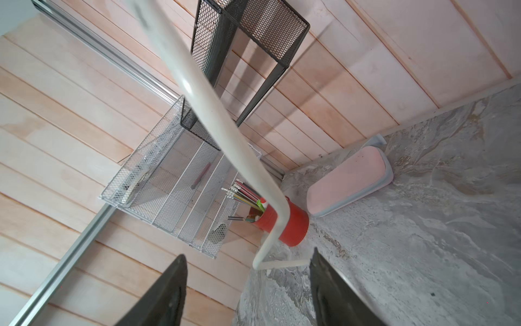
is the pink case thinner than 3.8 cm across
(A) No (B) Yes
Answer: (A)
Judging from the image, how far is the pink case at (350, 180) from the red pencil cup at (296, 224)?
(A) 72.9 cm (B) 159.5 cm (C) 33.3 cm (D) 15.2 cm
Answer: (D)
